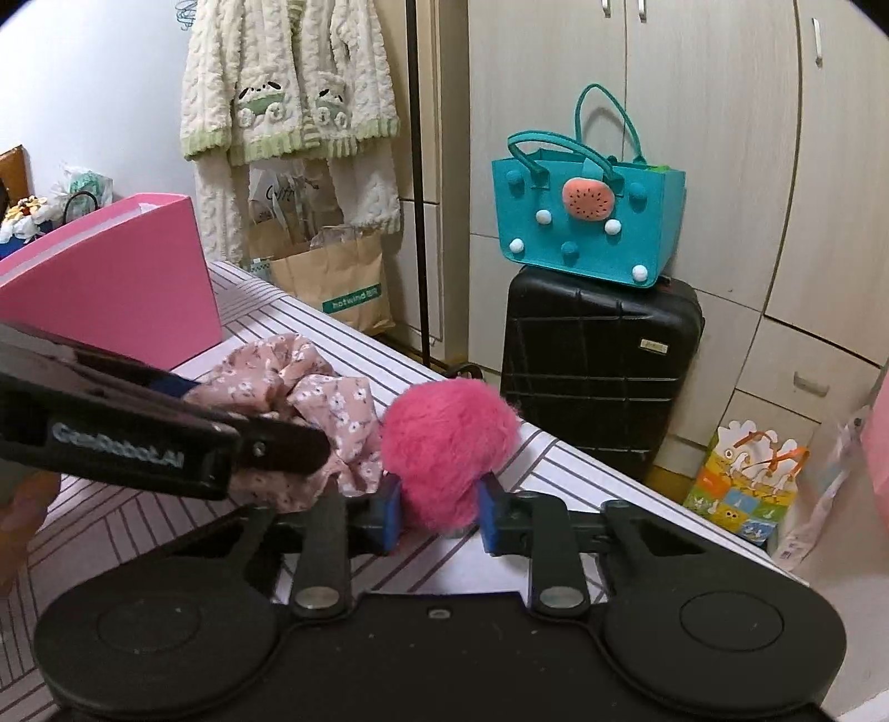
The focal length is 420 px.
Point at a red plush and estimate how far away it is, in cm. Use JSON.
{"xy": [452, 432], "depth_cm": 13.0}
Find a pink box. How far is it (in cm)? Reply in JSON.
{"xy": [121, 279], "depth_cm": 19.4}
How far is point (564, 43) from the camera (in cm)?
57.9
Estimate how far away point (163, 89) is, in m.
0.92
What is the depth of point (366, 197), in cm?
110.1
